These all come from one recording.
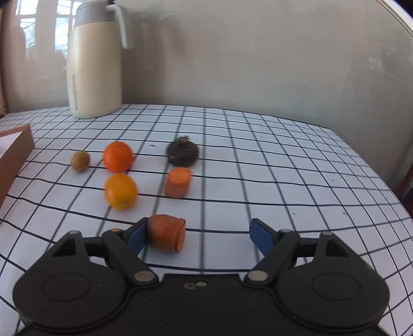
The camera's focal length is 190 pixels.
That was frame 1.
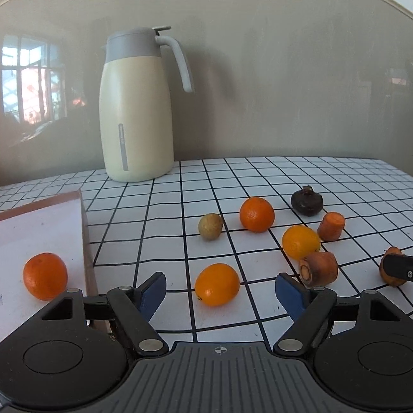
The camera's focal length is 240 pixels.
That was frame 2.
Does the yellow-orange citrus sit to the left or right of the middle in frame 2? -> right
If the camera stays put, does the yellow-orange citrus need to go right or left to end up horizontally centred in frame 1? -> right
